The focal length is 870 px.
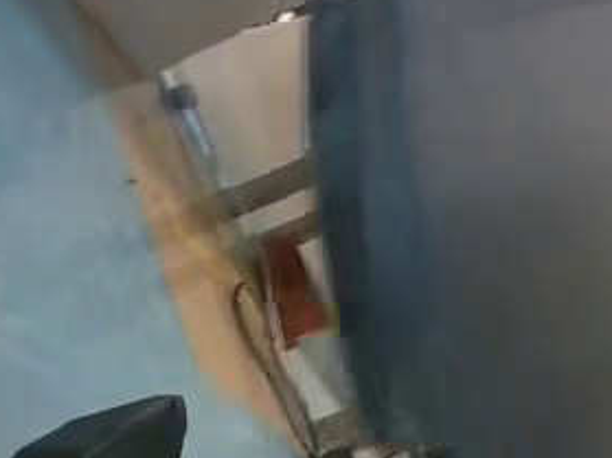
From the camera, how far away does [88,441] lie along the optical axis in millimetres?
80

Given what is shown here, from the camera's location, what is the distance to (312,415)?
3.101 ft

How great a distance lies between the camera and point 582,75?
0.076 meters

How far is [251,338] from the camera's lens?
913 millimetres
